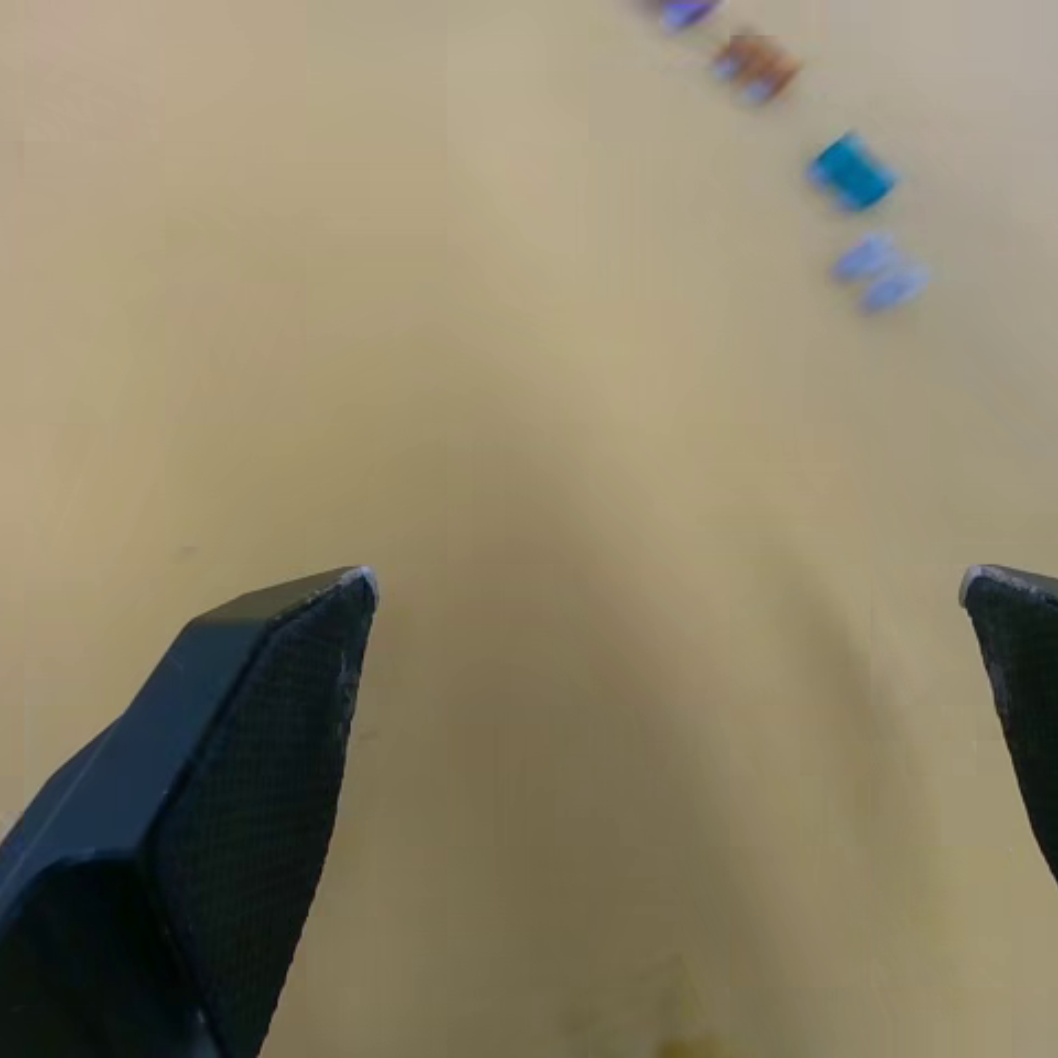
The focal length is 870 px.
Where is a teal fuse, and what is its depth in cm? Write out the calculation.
Pixel: (845, 170)
Endpoints: (827, 149), (878, 200)
Size in pixels = √((878 - 827)² + (200 - 149)²) = 72 px
True size ≈ 1.8 cm
Distance from the camera = focal length × true size / size in pixels = 870 × 1.8 / 72 = 21.8 cm
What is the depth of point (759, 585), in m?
0.15
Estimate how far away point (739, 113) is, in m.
0.22
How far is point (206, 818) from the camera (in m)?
0.06
